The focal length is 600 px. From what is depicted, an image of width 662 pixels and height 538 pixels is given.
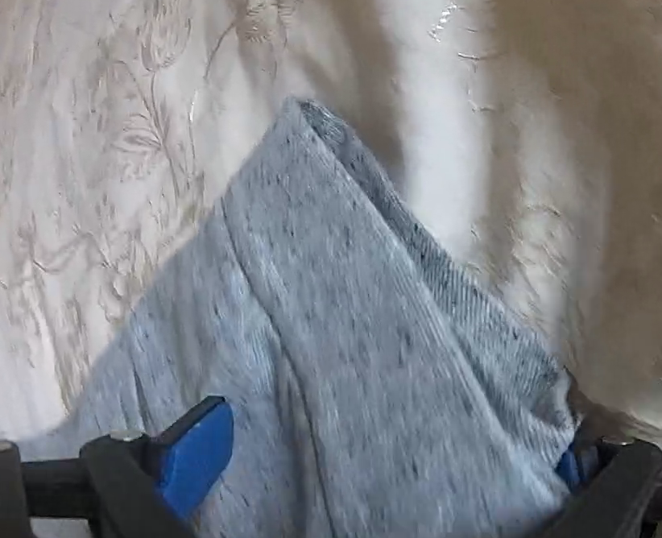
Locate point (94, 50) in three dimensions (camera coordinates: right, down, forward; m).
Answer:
(-0.152, -0.139, 0.343)

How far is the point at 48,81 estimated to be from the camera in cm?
38.9

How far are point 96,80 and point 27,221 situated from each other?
109mm

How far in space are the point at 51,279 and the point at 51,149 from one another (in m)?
0.09

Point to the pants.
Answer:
(346, 345)

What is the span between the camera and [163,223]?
0.25m

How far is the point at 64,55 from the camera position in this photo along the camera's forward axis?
378mm

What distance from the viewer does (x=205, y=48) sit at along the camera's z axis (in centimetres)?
24.8

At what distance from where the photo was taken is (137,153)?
0.911 ft

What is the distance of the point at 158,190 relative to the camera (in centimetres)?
25.9

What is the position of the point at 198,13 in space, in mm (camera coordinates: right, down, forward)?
(-63, -120, 258)

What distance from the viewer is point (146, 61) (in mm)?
288

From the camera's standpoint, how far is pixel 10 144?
16.66 inches
